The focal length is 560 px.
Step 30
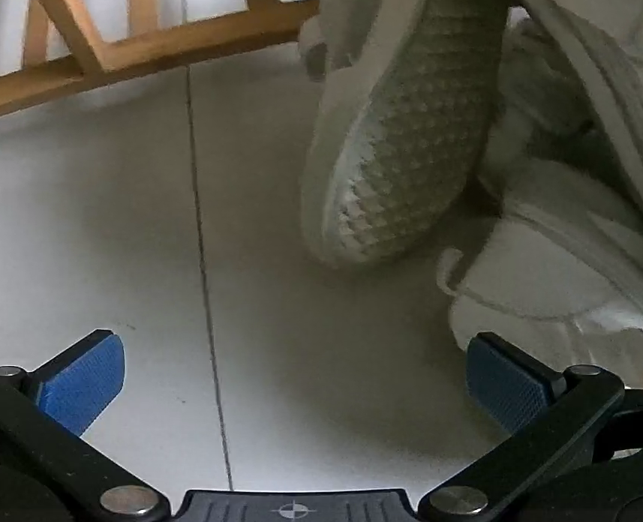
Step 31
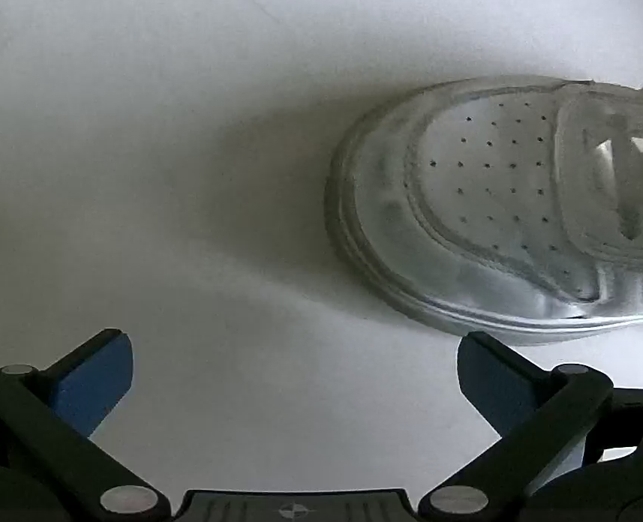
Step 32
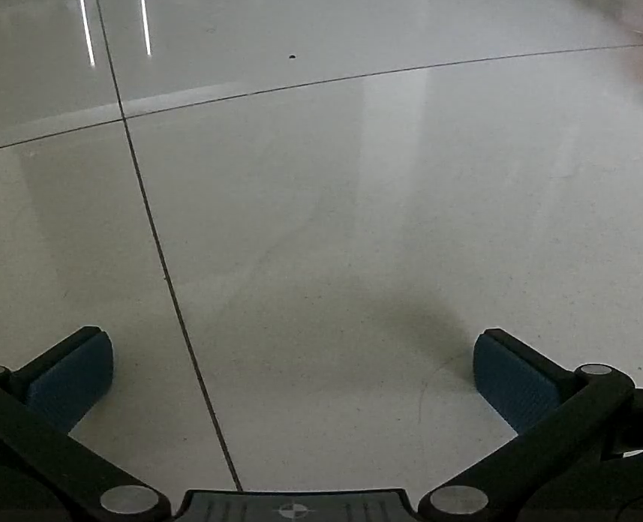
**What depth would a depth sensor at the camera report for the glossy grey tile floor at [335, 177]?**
240 millimeters

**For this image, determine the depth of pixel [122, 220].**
215 millimeters

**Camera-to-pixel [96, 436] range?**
145 millimeters

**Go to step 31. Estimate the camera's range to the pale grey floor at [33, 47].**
248 millimeters

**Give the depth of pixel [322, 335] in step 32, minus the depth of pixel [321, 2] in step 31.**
-57 millimeters

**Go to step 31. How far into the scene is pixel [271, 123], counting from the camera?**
228 millimeters

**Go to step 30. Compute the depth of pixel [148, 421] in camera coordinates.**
278 millimeters

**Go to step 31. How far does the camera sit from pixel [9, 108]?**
243 millimeters

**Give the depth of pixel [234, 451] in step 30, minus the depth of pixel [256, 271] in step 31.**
56 millimeters

